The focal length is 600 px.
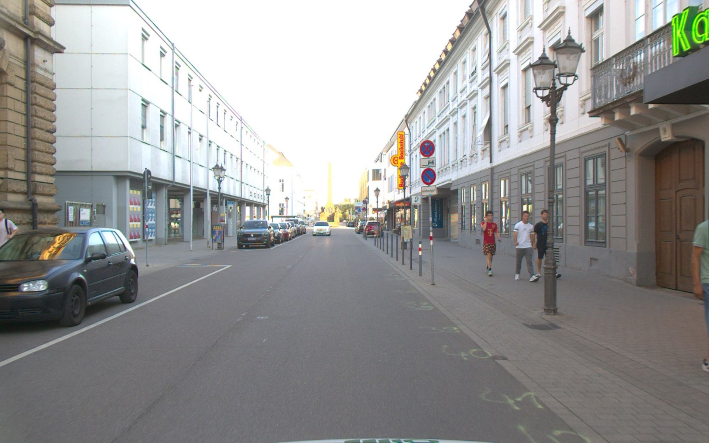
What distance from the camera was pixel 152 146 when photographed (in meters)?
32.0

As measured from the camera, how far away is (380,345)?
7.49 meters

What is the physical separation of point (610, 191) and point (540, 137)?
5.72 metres

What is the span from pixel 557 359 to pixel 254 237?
89.3 ft

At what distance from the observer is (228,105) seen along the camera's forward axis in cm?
5438

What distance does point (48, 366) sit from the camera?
6.47m

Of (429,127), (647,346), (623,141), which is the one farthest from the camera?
(429,127)

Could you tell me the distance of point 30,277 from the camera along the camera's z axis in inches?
331

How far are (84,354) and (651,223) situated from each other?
12684 millimetres

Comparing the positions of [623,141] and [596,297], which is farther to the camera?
[623,141]

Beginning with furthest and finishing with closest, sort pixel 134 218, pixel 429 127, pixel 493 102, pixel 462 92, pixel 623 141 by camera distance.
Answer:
pixel 429 127 → pixel 462 92 → pixel 134 218 → pixel 493 102 → pixel 623 141

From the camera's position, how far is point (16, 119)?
757 inches

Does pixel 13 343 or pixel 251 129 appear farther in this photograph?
pixel 251 129

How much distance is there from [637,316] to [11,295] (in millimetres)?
9398

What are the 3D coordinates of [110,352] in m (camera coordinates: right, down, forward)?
(-3.00, 1.54, 7.17)

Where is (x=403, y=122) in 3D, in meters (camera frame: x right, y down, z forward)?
(4.47, -9.34, 61.46)

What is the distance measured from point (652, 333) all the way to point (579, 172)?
1022 centimetres

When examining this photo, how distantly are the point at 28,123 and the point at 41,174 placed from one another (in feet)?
5.54

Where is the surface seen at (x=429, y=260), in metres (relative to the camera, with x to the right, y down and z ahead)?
(2.76, 1.59, 23.66)

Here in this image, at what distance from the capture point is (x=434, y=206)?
168ft

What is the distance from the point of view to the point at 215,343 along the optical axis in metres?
7.45

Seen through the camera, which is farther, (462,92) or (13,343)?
(462,92)

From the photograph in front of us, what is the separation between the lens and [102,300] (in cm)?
996
